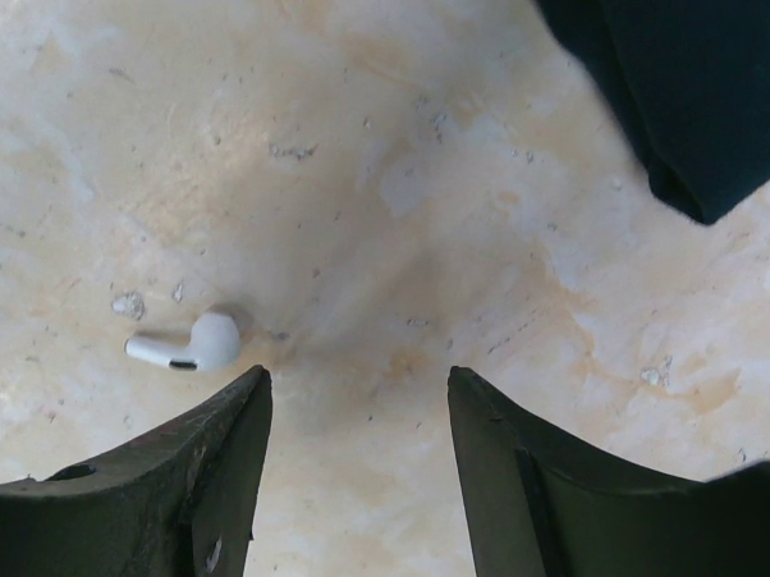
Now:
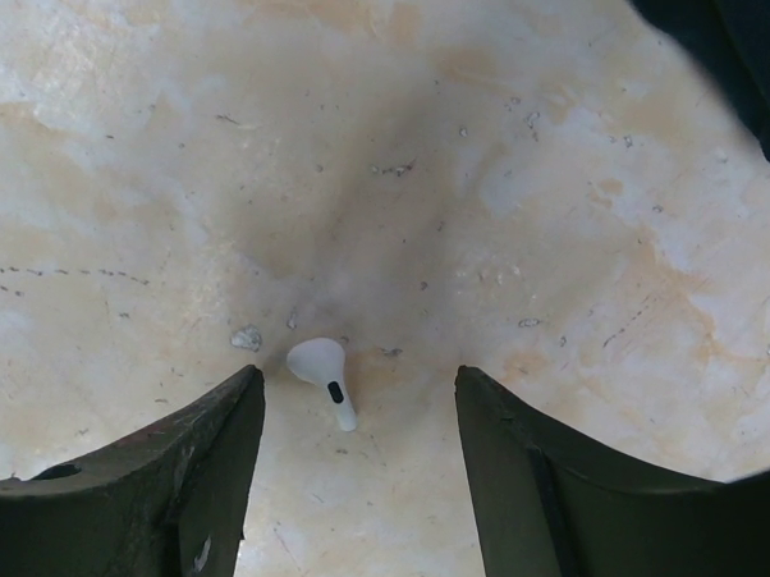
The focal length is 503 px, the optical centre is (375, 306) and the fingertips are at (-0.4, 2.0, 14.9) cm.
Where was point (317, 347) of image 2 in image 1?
[215, 324]
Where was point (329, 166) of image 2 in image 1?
[227, 140]
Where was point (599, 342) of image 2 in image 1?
[484, 348]
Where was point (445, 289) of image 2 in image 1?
[338, 279]
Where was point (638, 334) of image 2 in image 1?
[523, 345]
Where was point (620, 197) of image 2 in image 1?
[518, 210]
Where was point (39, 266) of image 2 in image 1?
out of view
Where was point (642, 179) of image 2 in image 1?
[540, 196]
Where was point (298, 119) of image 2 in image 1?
[198, 86]
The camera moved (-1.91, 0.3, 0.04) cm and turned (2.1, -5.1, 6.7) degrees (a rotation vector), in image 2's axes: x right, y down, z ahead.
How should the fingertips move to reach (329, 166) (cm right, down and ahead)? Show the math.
Match in image 1: (227, 140)
Lens distortion: small
Corrected for the turn = (227, 140) rotated by (-2.1, 5.1, -6.7) degrees = (259, 179)
Parallax in x = 259 − 329 = -70 px
Pixels from centre = 259 − 375 = -116 px
Depth = (focal length × move right − pixels from centre × move ahead) ÷ parallax = (503 × (-1.91) − (-116) × 0.04) ÷ (-70) = (-960.73 − (-4.64)) ÷ (-70) = -956.09 ÷ (-70) = 13.7 cm
Right of the camera = (x − centre x) × depth ÷ focal length = (329 − 375) × 13.7 ÷ 503 = -1.3 cm
Down from the camera = (y − centre y) × depth ÷ focal length = (166 − 306) × 13.7 ÷ 503 = -3.8 cm
Offset = (right, down, depth) − fingertips = (-1.3, -3.8, 13.7) − (-0.4, 2.0, 14.9) = (-0.9, -5.8, -1.2) cm
Between the fingers? no
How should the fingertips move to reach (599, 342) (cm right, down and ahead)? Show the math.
Match in image 1: (484, 348)
Lens distortion: small
Corrected for the turn = (484, 348) rotated by (-2.1, 5.1, -6.7) degrees = (538, 352)
Parallax in x = 538 − 599 = -61 px
Pixels from centre = 538 − 375 = 163 px
Depth = (focal length × move right − pixels from centre × move ahead) ÷ parallax = (503 × (-1.91) − 163 × 0.04) ÷ (-61) = (-960.73 − 6.52) ÷ (-61) = -967.25 ÷ (-61) = 15.9 cm
Right of the camera = (x − centre x) × depth ÷ focal length = (599 − 375) × 15.9 ÷ 503 = 7.1 cm
Down from the camera = (y − centre y) × depth ÷ focal length = (342 − 306) × 15.9 ÷ 503 = 1.1 cm
Offset = (right, down, depth) − fingertips = (7.1, 1.1, 15.9) − (-0.4, 2.0, 14.9) = (7.5, -0.9, 1.0) cm
Between the fingers? no
